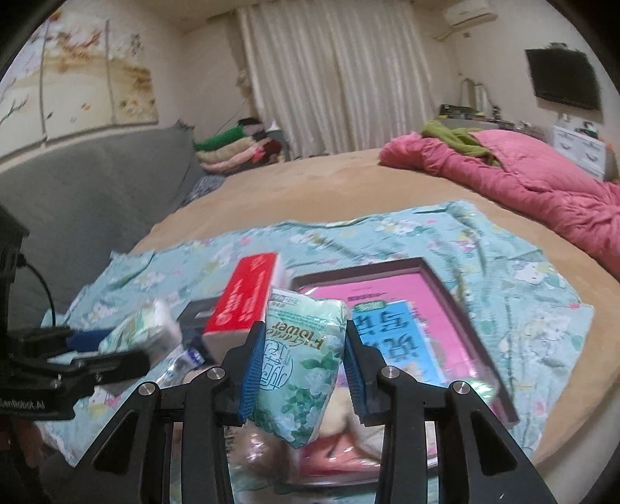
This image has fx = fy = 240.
Please tell me the depth of the spot at pixel [386, 182] as seen from the camera.
Answer: 853 mm
Can you estimate how far the spot at pixel [206, 70] is from the spot at pixel [371, 343]?
Answer: 3230 mm
What's the spatial distance between the spot at pixel [288, 394] and the spot at pixel [401, 303]?
Answer: 275 mm
What's the distance to the spot at pixel [288, 394] from the camera position?
Answer: 95 mm
Report the depth value at the spot at pixel [371, 343].
Answer: 283 mm
Give me the depth of the spot at pixel [460, 201].
Answer: 586 mm
Guess how far the spot at pixel [401, 303] is from the lens.
Answer: 328 mm
Is the spot at pixel [206, 70] farther from the camera than the spot at pixel [333, 310]?
Answer: Yep
